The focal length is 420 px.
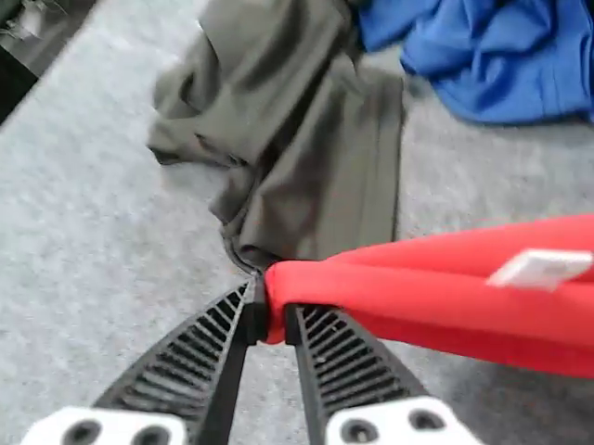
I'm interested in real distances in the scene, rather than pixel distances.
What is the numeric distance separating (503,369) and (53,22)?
193.9cm

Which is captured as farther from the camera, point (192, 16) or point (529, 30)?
point (192, 16)

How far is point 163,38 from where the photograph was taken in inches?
13.26

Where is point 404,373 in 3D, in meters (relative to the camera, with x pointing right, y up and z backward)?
(0.024, -0.032, -0.088)

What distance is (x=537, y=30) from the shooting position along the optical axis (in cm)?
21.5

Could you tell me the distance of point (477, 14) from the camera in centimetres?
22.9

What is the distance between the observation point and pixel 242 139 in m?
0.229

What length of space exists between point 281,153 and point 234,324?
141 millimetres

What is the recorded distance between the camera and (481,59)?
22.3cm

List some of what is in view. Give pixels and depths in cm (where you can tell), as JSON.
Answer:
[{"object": "small white tag", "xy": [538, 267]}, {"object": "limp olive-grey shirt", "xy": [307, 158], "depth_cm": 22.9}]

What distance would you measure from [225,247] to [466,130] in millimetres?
143

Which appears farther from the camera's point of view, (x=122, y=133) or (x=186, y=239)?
(x=122, y=133)

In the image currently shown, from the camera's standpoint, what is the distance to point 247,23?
0.253m

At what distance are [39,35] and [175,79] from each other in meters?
1.714

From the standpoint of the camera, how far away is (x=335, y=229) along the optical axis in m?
0.223

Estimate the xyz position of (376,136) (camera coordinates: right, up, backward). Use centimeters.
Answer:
(5.0, 4.6, -23.5)

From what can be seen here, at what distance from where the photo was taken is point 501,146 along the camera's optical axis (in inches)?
8.51

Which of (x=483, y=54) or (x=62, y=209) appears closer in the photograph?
(x=483, y=54)
